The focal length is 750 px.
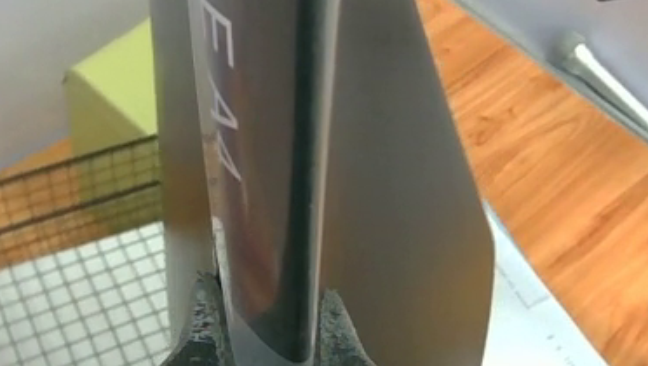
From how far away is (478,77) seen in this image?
0.982 m

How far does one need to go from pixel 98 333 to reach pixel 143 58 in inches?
9.31

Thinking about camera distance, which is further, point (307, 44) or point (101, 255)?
point (101, 255)

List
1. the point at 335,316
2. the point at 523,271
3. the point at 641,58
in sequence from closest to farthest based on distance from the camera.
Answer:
the point at 335,316, the point at 523,271, the point at 641,58

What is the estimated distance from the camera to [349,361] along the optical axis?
0.337ft

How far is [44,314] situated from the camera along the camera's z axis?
0.504 m

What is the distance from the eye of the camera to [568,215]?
860 millimetres

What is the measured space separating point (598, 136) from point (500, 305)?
306 millimetres

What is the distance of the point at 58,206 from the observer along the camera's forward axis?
0.751m

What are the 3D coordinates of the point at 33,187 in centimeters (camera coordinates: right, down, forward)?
(-29.8, 0.5, 75.8)

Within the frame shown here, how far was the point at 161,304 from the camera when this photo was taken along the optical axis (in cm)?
53.1

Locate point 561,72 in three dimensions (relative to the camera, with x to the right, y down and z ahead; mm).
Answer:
(323, -150, 1049)

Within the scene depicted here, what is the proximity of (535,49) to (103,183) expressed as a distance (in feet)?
2.252

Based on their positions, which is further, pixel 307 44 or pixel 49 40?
pixel 49 40

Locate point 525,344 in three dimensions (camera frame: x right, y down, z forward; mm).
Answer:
(195, 158, 739)

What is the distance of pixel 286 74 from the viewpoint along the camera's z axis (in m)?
0.076

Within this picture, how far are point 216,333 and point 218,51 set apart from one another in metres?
0.047

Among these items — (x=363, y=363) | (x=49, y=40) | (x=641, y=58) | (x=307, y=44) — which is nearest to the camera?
(x=307, y=44)

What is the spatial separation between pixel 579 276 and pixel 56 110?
577mm

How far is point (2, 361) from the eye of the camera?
0.477 m

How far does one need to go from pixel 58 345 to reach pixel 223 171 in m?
0.447

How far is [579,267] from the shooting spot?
2.668ft

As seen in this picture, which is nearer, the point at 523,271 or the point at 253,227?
the point at 253,227
